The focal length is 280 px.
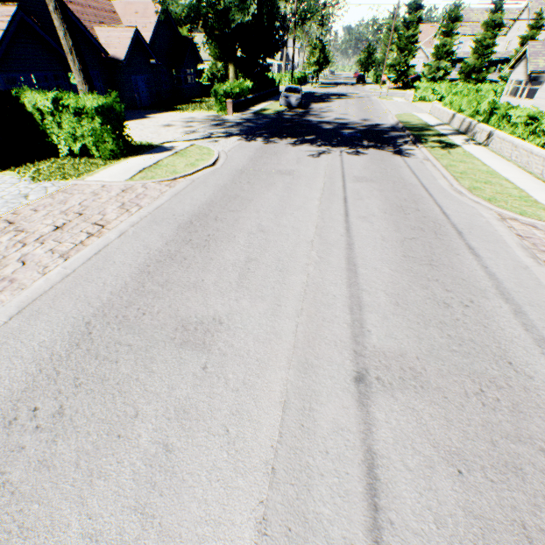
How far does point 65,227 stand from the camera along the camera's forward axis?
6.62 m

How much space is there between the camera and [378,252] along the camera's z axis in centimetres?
611

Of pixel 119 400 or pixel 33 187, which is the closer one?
pixel 119 400

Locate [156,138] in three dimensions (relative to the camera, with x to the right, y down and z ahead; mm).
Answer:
(-6060, -6983, 14587)

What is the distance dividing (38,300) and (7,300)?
0.48m

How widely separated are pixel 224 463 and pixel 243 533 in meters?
0.57

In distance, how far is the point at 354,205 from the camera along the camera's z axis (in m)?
8.15

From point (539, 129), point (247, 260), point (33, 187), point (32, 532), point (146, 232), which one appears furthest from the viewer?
point (539, 129)

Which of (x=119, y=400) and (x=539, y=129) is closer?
(x=119, y=400)

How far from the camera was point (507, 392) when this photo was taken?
11.7 feet

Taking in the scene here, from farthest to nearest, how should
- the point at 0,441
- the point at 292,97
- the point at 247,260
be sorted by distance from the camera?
the point at 292,97
the point at 247,260
the point at 0,441

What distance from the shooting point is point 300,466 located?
2850 mm

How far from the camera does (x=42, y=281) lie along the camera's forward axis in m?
5.04

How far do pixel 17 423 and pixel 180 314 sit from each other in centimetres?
219

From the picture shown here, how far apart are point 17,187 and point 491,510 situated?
41.5 ft

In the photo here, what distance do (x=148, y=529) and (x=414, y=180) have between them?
11.4 metres

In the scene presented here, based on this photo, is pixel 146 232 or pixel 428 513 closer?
pixel 428 513

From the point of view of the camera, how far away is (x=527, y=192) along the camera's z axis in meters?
9.12

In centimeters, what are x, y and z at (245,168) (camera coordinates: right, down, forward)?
(-104, -403, 1084)

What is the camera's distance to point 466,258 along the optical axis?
6.00 meters

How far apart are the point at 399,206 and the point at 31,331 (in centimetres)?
875

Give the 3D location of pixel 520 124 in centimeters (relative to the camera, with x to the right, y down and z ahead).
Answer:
(1189, -708, 1343)

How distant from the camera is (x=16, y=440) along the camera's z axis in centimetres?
297
